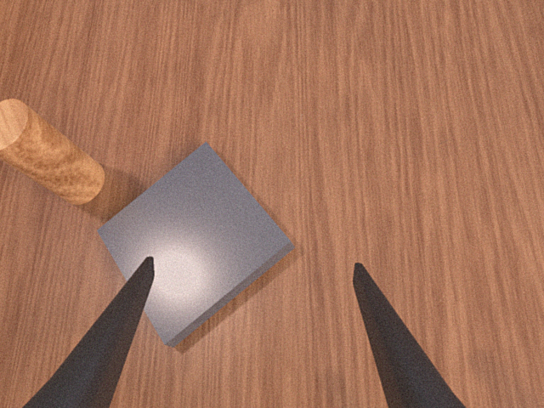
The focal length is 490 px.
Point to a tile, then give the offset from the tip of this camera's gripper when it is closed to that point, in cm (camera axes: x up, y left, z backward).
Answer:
(195, 242), offset (0.3, 3.2, -7.6)

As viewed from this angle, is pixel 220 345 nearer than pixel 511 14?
Yes

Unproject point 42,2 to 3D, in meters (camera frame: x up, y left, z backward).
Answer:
(0.152, 0.173, -0.364)

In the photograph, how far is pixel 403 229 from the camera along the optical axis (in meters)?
0.229

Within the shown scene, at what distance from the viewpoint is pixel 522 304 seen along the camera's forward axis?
8.06 inches

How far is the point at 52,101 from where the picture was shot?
12.61 inches

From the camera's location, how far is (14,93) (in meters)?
0.333

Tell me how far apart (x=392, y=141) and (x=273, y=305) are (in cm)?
9.9

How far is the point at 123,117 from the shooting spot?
11.76 inches

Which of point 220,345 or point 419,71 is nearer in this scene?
point 220,345

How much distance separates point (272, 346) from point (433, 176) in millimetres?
108

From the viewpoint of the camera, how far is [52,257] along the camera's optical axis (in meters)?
0.272

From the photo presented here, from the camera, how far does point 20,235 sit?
0.284m

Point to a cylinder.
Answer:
(40, 151)

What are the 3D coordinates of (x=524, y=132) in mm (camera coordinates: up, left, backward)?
(33, -115, -232)

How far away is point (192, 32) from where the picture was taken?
31.1 centimetres

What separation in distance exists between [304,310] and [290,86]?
0.409 feet

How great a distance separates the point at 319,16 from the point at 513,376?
21.0 centimetres
